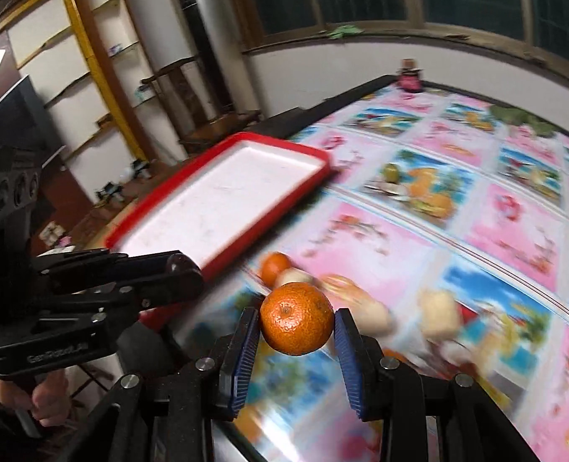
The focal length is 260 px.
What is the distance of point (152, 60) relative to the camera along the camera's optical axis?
1434 mm

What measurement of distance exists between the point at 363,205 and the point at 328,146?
6.41 inches

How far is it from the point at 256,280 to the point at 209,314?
0.058m

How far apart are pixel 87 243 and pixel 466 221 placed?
6.153ft

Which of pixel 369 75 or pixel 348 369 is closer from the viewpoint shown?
pixel 348 369

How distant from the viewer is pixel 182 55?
61.52 inches

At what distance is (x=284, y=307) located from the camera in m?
0.115

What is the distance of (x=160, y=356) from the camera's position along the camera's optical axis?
0.687 feet

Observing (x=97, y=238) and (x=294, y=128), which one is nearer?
(x=294, y=128)

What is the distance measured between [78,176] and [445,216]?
221.6 centimetres

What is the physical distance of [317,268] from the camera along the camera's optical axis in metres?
0.248

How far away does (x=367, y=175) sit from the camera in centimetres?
33.1

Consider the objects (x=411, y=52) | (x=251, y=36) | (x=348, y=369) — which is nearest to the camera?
(x=348, y=369)

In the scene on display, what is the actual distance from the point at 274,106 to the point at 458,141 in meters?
1.968

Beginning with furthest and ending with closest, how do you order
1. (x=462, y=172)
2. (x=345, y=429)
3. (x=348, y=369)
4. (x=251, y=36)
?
1. (x=251, y=36)
2. (x=462, y=172)
3. (x=345, y=429)
4. (x=348, y=369)

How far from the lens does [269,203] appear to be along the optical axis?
32.3cm

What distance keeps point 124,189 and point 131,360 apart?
6.044ft

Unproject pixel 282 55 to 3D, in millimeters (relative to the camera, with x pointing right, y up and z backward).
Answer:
(-29, 1312, -1596)

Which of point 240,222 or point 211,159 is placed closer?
point 240,222

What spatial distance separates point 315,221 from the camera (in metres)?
0.293

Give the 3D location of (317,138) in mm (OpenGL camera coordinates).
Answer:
(57, 165, -439)

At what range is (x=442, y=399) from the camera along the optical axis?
56 millimetres

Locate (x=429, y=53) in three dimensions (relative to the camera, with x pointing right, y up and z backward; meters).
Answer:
(0.725, 0.935, -0.940)
